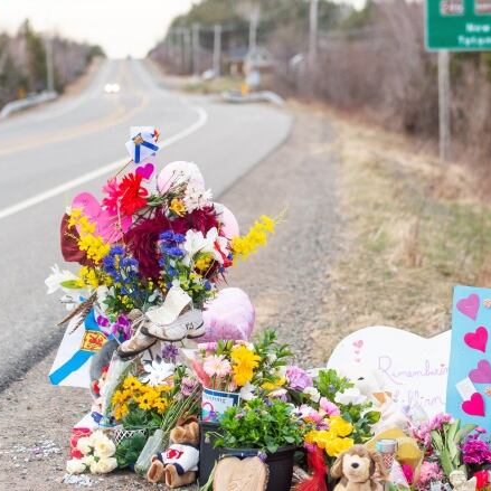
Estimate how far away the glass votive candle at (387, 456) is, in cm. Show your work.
Opposite edges: (391, 439), (387, 473)
Real span: about 11.8 cm
Span in pixels = sqrt((391 - 387)^2 + (473 - 439)^2) = 34 px
Focal length: about 1070 px
Distance from the camera = focal length * real span / span in pixels = 1070 * 11.8 / 34 = 371.4 cm
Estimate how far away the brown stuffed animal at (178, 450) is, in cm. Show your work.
Opposite edges: (189, 418), (169, 488)
Real span: about 27.2 cm
Span in pixels = sqrt((189 - 169)^2 + (488 - 418)^2) = 73 px
Distance from the camera = focal length * real span / span in pixels = 1070 * 27.2 / 73 = 398.7 cm
